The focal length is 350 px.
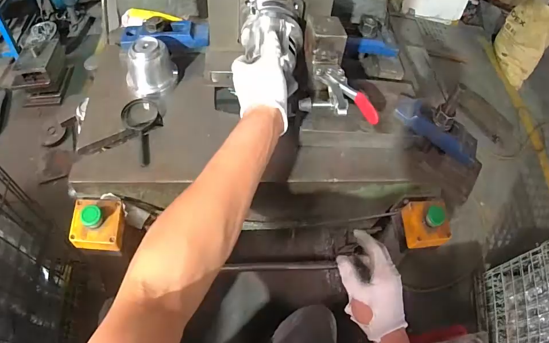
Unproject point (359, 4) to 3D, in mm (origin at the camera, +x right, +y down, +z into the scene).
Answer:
(201, -356, 697)

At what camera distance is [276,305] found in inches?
46.22

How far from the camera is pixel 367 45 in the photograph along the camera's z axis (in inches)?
24.51

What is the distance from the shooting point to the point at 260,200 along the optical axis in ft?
1.927

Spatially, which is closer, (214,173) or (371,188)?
(214,173)

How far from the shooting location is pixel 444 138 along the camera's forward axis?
511 millimetres

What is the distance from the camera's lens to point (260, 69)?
17.00 inches

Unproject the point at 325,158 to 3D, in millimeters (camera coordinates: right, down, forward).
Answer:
(79, -19, 534)

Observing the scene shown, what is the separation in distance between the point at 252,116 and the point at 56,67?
140.7 cm

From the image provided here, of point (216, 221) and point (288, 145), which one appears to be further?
point (288, 145)

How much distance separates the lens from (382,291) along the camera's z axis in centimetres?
40.1

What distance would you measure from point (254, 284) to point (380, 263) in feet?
2.712

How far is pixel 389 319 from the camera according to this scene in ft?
1.304

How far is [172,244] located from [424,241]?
42.5 centimetres

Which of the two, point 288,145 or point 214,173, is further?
point 288,145

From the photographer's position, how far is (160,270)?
0.304 m

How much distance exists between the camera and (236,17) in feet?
1.714

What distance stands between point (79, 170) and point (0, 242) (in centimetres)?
33.9

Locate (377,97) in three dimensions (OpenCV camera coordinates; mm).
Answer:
(175, -121, 564)

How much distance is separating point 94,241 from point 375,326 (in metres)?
0.408

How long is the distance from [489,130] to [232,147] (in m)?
1.576
